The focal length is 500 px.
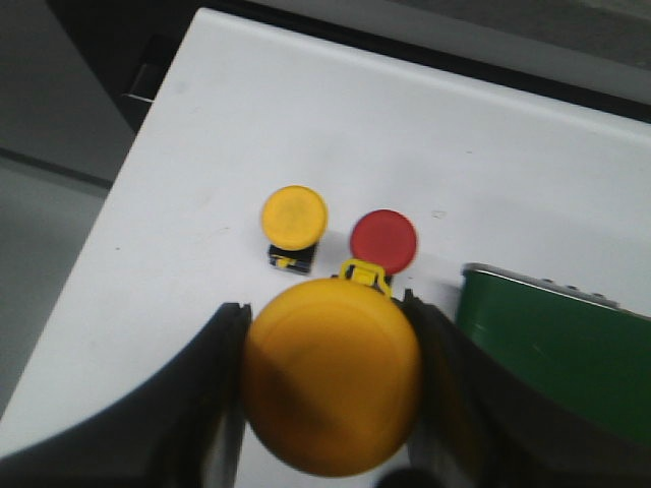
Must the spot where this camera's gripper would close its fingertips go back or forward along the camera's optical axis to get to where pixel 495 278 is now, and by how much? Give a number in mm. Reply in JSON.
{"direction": "forward", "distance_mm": 157}

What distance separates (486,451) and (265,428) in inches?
1.96

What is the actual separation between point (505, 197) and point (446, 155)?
5.2cm

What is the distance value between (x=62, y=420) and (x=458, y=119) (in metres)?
0.336

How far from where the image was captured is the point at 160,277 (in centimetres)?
33.9

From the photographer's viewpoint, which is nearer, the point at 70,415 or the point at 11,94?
the point at 70,415

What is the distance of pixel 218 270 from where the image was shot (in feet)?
1.121

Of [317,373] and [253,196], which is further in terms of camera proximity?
[253,196]

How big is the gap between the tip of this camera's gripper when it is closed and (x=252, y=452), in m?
0.227

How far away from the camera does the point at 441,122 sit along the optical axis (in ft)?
1.237

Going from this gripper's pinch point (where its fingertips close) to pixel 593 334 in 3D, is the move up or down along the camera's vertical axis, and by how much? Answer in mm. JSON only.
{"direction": "down", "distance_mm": 26}

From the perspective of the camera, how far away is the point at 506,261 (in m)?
0.344

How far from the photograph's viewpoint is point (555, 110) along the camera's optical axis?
38.1 cm

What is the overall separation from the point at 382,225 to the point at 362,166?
3.78 inches

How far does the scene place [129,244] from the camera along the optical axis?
0.345 meters

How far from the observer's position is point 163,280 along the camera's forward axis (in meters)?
0.339

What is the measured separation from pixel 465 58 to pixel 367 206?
14.0 cm

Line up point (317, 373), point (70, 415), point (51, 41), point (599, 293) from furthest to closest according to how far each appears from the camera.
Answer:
point (51, 41) → point (599, 293) → point (70, 415) → point (317, 373)

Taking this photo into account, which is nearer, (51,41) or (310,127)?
(310,127)

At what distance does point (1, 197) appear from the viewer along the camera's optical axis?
1.133 meters

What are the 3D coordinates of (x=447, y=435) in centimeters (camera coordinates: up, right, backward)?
(-3.6, 2.0, -8.5)

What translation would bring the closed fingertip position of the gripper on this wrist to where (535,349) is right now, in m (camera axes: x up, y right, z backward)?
(-0.033, 0.110, -0.147)

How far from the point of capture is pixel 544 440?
0.200 feet

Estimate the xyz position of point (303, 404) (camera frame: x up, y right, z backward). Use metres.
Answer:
(-0.036, -0.005, -0.101)

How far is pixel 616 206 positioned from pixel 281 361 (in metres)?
0.336

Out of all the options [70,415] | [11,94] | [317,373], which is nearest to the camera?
[317,373]

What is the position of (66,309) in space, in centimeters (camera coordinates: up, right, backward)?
(-5.7, -17.1, -33.2)
